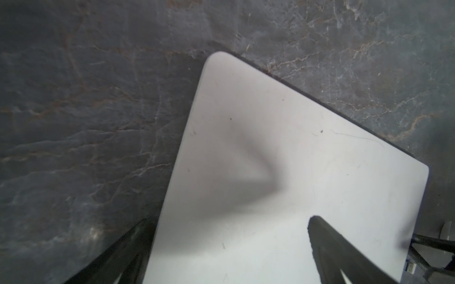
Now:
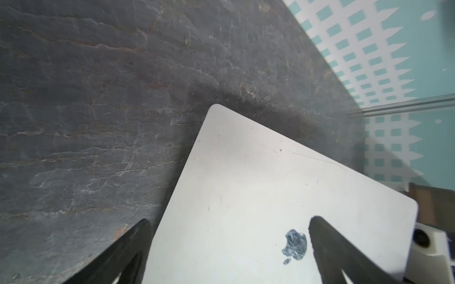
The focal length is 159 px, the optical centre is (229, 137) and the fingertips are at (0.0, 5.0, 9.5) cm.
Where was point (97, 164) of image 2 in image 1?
[99, 159]
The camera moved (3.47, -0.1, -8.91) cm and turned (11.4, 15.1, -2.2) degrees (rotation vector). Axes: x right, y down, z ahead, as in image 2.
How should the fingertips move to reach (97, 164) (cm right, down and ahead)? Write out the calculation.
Same point in image 1: (99, 159)
Lens distortion: small
Without the rotation = (99, 159) rotated by (-11.4, -15.1, 2.2) degrees = (-7, 198)
Shift in x = -7 - 97 = -104 px
Pixels from centre = -7 - 229 = -236 px
Depth = (focal length × move right - pixels from centre × move ahead) / shift = (159 × 3.47 - (-236) × (-8.91)) / (-104) = (551.73 - 2102.76) / (-104) = -1551.03 / (-104) = 14.9 cm
Right of the camera = (x - centre x) × depth / focal length = (97 - 229) × 14.9 / 159 = -12.4 cm
Down from the camera = (y - centre y) × depth / focal length = (164 - 137) × 14.9 / 159 = 2.5 cm
From the fingertips = (right, down, depth) - fingertips = (-12.4, 2.5, 14.9) - (0.0, 5.0, 9.5) = (-12.4, -2.5, 5.4) cm
Between the fingers? no
